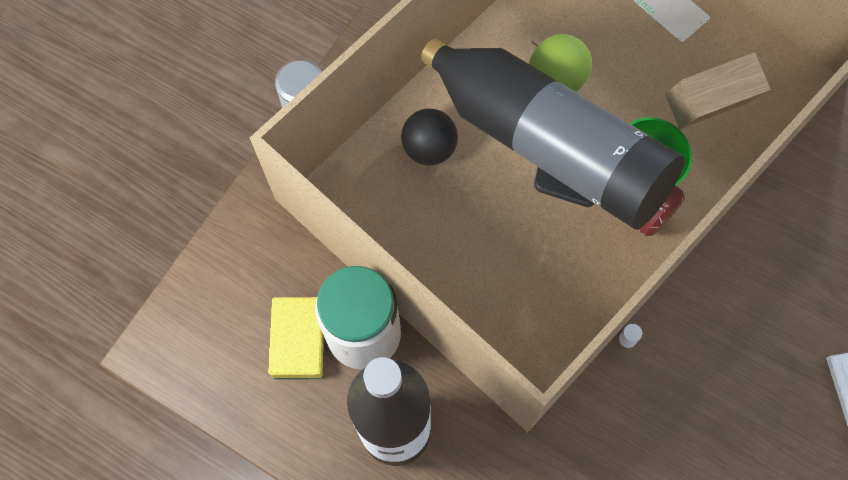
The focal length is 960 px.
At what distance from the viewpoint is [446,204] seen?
3.739ft

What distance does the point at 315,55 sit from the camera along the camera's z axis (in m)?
2.007

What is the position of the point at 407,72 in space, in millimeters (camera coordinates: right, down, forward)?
(-20, -203, 1170)

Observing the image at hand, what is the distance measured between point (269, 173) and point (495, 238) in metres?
0.272

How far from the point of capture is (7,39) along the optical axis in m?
2.026

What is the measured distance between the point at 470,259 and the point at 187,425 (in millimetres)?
861

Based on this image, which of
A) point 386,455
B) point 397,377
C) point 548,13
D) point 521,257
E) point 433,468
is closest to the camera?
point 397,377

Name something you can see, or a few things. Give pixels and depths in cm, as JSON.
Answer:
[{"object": "bottle", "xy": [559, 130], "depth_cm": 98.1}, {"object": "jar", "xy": [358, 316], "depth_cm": 95.9}]

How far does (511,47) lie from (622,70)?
5.54 inches

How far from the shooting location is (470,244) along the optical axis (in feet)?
3.684

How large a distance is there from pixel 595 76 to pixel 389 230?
32.4 cm

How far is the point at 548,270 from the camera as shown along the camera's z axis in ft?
3.646

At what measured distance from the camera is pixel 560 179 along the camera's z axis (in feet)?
3.303

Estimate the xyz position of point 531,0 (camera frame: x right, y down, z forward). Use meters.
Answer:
(0.137, -0.306, 1.232)

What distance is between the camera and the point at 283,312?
1.069m

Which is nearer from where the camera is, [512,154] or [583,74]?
[583,74]

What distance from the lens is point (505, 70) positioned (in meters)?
1.019

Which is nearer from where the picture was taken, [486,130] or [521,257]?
[486,130]
